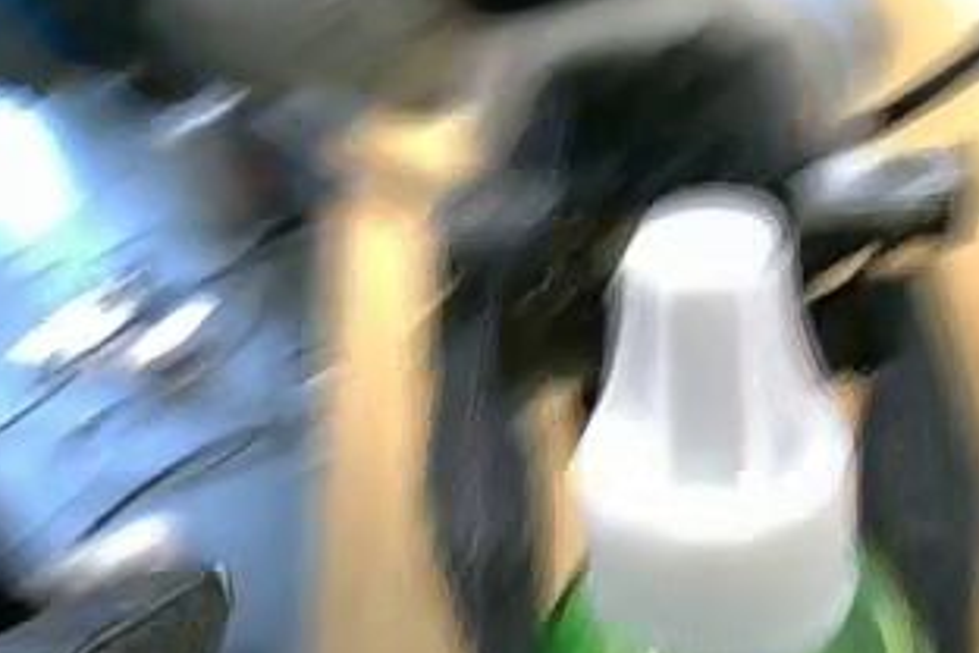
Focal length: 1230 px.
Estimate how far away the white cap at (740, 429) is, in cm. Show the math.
Physical size: about 2.4 cm
Edge pixels: (582, 440), (848, 423)
Apparent size = sqrt((848 - 582)^2 + (440 - 423)^2) = 267 px
Distance from the camera = focal length * physical size / apparent size = 1230 * 2.4 / 267 = 11.1 cm
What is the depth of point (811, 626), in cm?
11.4
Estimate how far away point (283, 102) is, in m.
0.259
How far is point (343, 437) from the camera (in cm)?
43.0
